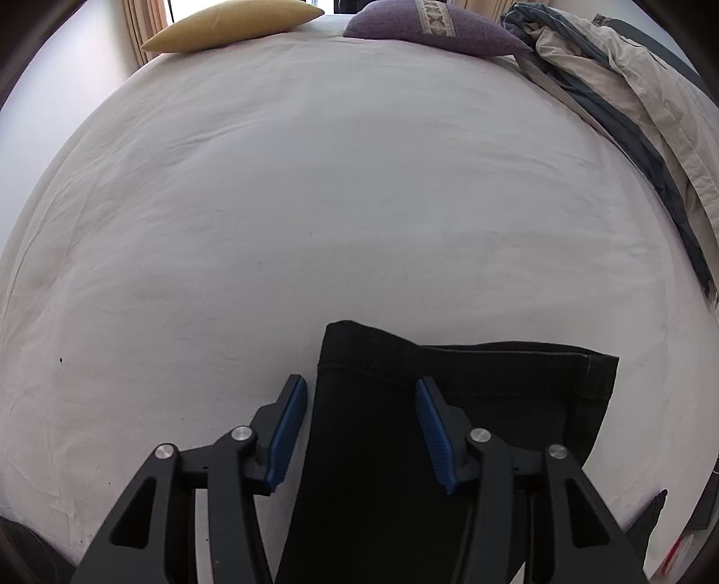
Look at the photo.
(1) how far away is the spot at pixel column 308, row 180 from the camera in this shot
Solution: Roughly 6.8 inches.
(2) From the camera's point of view, is the spot at pixel column 350, row 446 or the spot at pixel column 307, row 324 farther away?
Solution: The spot at pixel column 307, row 324, by depth.
(3) From where the camera stands, is the spot at pixel column 400, row 467 or the spot at pixel column 325, row 225 closer?
Solution: The spot at pixel column 400, row 467, by the look of it.
(4) At what distance from the camera does the spot at pixel column 375, row 302 appear?
Solution: Roughly 5.6 inches from the viewpoint.
(5) the depth at the spot at pixel column 285, row 364?
Solution: Roughly 5.0 inches from the viewpoint.
